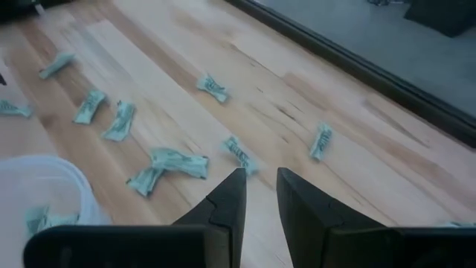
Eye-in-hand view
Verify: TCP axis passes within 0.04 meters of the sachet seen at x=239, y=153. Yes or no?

no

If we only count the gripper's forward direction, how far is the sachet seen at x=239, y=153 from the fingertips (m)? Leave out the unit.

0.156

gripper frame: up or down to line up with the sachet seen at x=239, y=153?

down

